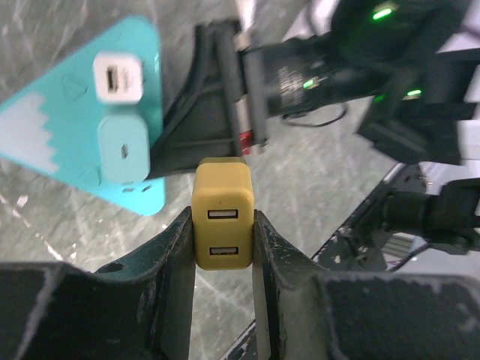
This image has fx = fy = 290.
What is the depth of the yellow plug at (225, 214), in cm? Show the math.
True size: about 2.6 cm
Edge pixels: (192, 214), (253, 214)
Size in the image = 253 - 192 = 61 px
Distance = focal length * true size / size in the image = 290 * 2.6 / 61 = 12.4 cm
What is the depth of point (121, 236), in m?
0.27
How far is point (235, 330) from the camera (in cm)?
33.8
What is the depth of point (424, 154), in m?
0.22
